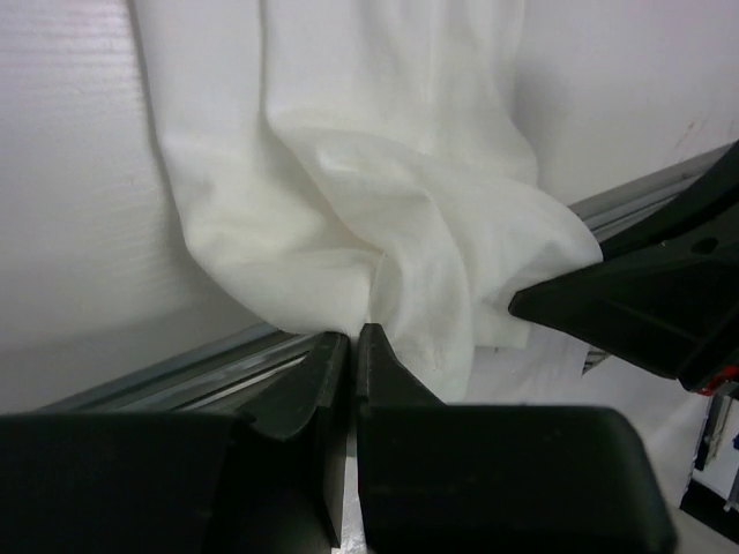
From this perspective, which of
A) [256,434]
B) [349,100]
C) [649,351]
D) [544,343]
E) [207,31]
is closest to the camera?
[256,434]

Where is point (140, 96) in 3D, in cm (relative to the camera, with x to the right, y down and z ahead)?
(-7.5, -6.0, 14.4)

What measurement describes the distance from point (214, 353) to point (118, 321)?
0.132 ft

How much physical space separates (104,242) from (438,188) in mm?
119

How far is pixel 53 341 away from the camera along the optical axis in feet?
0.492

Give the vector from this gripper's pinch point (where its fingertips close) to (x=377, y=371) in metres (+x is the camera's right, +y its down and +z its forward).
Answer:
(0.007, 0.003, -0.051)

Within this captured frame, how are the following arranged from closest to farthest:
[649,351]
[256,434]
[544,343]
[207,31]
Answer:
[256,434] < [207,31] < [649,351] < [544,343]

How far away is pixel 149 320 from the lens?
0.167 metres

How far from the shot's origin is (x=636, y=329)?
8.23 inches

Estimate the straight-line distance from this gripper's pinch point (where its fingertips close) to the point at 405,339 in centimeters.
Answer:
2.3

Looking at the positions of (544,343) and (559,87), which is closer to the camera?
(559,87)

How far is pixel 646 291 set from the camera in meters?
0.198

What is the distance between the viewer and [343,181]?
16.8cm

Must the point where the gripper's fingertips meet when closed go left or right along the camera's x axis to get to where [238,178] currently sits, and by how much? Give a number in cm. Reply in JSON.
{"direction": "left", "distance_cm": 4.5}

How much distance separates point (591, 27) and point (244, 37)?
0.225 metres

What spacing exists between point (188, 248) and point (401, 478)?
0.147 metres

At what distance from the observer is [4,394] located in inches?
5.73

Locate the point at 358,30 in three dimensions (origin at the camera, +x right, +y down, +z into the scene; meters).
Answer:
(-0.006, -0.102, 0.180)

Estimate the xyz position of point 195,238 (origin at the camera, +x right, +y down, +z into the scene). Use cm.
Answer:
(-6.3, -1.6, 15.9)

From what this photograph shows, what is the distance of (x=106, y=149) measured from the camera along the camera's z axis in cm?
14.3

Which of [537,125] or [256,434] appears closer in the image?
[256,434]

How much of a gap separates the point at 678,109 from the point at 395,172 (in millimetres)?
336

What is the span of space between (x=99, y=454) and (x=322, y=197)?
6.33 inches

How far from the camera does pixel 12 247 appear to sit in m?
0.136

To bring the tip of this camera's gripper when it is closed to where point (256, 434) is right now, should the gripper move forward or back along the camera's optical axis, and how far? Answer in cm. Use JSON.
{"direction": "back", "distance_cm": 10.7}

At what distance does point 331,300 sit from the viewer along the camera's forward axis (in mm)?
140
